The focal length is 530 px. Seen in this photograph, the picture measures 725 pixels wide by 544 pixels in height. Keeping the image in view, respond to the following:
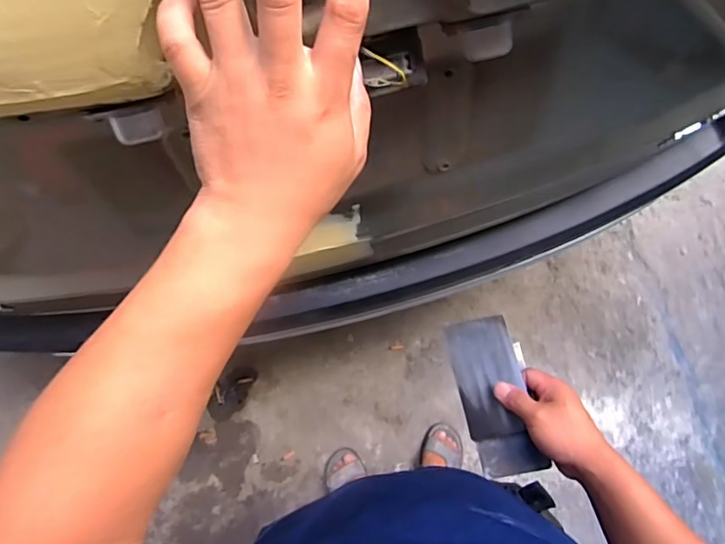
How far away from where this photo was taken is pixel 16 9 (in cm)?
27.8

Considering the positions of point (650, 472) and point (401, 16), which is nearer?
point (401, 16)

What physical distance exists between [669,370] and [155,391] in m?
1.550

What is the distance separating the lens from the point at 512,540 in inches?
12.91

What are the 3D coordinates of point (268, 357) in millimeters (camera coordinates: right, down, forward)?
(-268, 246, 1502)

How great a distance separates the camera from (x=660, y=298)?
5.049ft

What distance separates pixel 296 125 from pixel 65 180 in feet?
4.298

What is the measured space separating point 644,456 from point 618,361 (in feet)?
0.851

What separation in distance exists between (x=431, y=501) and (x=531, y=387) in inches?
9.34

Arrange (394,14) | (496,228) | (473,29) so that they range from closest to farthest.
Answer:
(394,14) < (473,29) < (496,228)

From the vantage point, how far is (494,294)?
153.0cm

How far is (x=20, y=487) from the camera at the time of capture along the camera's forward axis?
261 mm

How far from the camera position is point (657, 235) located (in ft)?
5.253

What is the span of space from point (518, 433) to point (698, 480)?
113.8 cm

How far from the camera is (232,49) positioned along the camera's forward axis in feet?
0.834

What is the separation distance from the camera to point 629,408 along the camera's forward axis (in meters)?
1.426

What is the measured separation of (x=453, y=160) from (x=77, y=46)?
1.165 ft

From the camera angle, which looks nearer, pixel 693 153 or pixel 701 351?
pixel 693 153

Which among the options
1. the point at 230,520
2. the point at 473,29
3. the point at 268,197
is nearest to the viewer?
the point at 268,197

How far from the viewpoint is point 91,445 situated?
26.2 cm

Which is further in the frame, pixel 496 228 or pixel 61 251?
pixel 61 251

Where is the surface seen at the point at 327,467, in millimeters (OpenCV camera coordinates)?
(-94, 521, 1381)

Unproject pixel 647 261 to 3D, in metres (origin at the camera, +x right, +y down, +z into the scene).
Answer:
(0.853, -0.029, 1.569)
